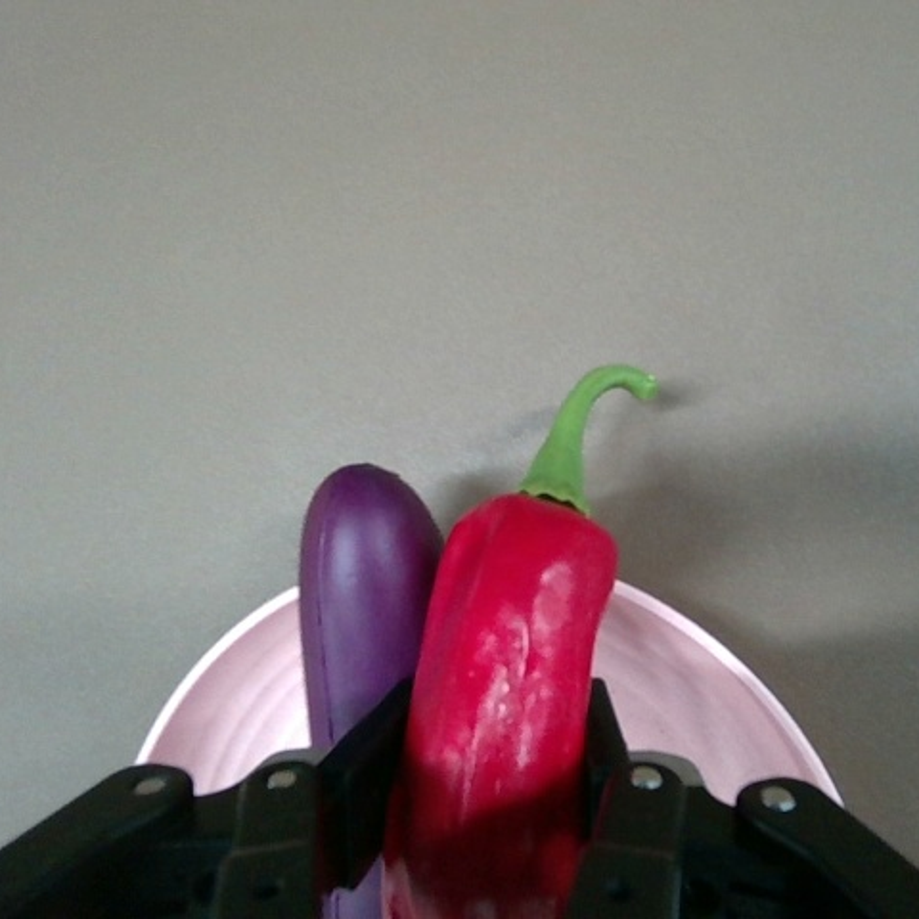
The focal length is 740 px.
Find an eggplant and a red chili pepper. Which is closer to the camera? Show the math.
Eggplant: pixel (362, 594), depth ≈ 15.2 cm
Red chili pepper: pixel (500, 690), depth ≈ 11.8 cm
Comparison: 11.8 < 15.2
Closer to the camera: red chili pepper
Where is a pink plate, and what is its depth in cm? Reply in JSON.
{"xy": [692, 671], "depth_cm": 18.6}
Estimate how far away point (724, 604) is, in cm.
20.4
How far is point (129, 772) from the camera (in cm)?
11.2
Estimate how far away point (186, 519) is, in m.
0.231
